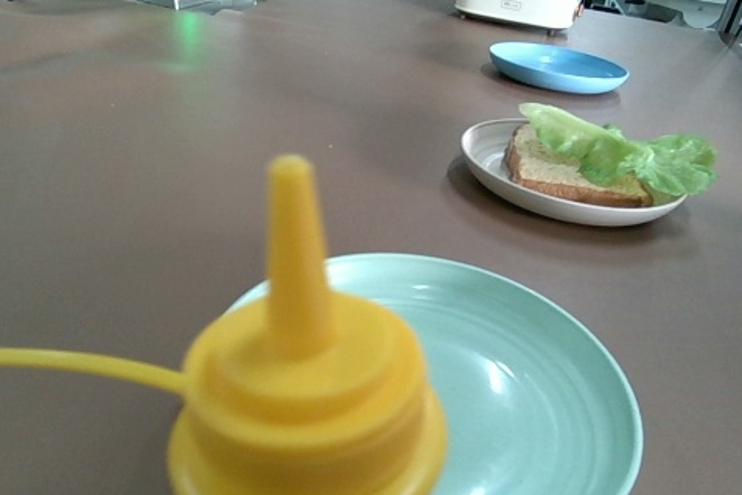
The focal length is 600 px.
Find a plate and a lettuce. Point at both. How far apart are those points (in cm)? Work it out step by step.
Plate: at (539, 403), depth ≈ 29.5 cm
Lettuce: at (674, 165), depth ≈ 49.9 cm
Offset across the image ≈ 23.1 cm
Depth offset = 49.9 − 29.5 = 20.4 cm
Distance = √(offset across the image² + depth offset²) = √(23.1² + 20.4²) = 30.8 cm
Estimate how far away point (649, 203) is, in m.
0.487
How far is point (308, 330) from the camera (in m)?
0.081
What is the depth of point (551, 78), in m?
0.784
